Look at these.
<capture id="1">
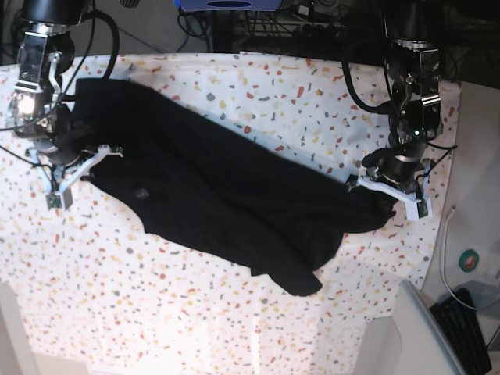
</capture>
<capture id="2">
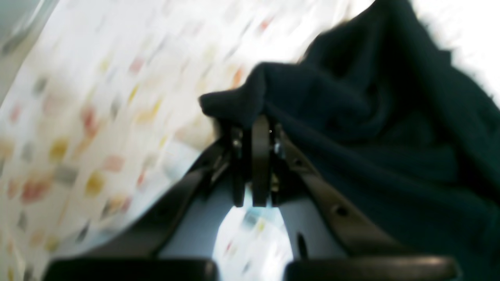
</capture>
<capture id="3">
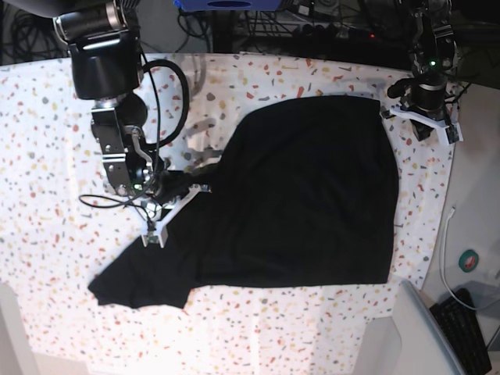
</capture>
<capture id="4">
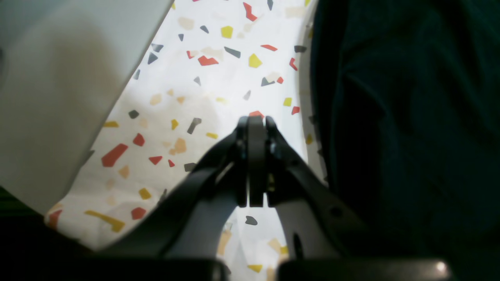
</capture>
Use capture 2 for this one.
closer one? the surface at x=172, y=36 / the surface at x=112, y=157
the surface at x=112, y=157
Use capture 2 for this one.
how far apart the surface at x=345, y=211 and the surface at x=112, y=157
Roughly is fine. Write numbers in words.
seven inches
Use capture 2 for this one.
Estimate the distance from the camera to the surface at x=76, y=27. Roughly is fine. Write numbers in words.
seven inches
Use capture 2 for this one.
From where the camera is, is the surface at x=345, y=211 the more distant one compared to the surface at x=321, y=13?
no
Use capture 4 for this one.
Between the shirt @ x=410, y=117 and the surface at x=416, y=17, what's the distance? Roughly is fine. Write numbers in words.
four inches
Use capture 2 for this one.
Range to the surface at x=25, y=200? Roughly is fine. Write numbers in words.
six inches
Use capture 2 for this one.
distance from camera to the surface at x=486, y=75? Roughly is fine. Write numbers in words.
ten inches
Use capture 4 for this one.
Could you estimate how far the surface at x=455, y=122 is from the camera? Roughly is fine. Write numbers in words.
seven inches
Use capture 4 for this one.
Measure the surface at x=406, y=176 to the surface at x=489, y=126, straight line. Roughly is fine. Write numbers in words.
three inches
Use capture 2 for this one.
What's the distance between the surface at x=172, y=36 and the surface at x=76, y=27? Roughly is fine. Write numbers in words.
three inches
